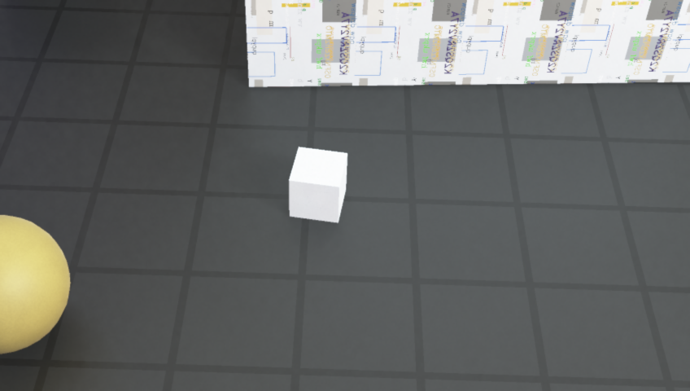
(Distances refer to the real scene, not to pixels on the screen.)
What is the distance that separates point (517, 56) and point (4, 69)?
288mm

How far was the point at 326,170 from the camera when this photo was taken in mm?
466

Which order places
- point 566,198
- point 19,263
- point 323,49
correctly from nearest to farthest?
point 19,263, point 566,198, point 323,49

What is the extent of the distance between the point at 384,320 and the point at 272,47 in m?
0.176

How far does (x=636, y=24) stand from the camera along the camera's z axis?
1.750 ft

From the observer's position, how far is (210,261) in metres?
0.454

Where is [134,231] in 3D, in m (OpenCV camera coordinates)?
(-0.100, 0.017, 0.466)

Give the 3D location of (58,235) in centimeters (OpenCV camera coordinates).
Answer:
(-13.5, 1.9, 46.3)

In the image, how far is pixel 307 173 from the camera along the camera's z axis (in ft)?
1.521

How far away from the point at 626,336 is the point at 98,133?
284mm

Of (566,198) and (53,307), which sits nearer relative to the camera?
(53,307)

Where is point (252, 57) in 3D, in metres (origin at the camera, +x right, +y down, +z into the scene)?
(-0.050, -0.075, 0.534)

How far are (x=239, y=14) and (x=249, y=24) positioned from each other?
0.085m

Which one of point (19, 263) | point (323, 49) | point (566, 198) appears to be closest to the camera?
point (19, 263)

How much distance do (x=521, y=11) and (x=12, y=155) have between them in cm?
27.6

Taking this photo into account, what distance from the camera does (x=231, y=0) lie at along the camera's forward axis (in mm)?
610

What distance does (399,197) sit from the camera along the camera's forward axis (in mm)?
489

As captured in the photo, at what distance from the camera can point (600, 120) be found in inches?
21.16

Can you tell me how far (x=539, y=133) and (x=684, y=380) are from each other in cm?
16.4

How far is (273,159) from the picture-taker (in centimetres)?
50.6

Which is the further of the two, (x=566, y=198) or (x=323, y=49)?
(x=323, y=49)

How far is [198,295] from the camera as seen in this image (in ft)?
1.442
